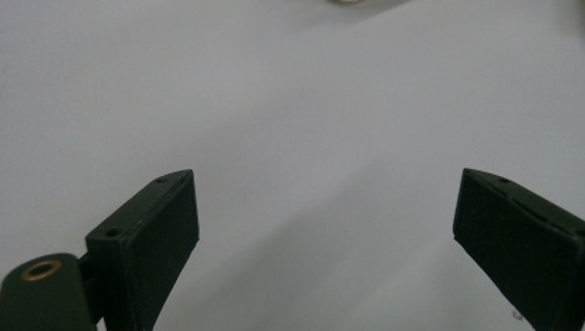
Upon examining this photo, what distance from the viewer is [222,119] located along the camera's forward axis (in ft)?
0.595

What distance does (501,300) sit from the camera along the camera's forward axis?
0.421 feet

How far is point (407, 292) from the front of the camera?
0.130 meters

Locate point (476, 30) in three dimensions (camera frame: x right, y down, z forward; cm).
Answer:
(13.8, -10.1, 22.8)

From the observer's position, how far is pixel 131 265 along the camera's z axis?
0.062 meters

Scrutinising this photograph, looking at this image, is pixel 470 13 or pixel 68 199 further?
pixel 470 13

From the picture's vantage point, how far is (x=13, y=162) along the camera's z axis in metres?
0.165

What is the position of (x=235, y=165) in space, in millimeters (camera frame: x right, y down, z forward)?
(-31, 0, 164)

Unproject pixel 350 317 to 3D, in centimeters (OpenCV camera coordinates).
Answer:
(2.4, 6.3, 12.5)

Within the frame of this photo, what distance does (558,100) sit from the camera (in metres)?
0.189

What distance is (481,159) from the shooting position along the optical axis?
0.166 m

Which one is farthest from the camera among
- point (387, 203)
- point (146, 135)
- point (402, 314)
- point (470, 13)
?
point (470, 13)

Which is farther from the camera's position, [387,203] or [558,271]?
[387,203]

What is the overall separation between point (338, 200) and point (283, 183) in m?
0.029

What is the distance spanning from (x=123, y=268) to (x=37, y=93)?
195 mm

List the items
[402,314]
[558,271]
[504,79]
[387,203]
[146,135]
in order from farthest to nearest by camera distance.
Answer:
[504,79] → [146,135] → [387,203] → [402,314] → [558,271]

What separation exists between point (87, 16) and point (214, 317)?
0.806ft

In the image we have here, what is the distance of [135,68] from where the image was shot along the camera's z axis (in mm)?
205

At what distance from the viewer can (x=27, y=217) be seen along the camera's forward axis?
0.486 ft

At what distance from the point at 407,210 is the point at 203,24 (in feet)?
0.641

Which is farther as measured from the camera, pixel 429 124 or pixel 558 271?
pixel 429 124

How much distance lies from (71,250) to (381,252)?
0.143 metres

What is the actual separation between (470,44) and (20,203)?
11.53 inches
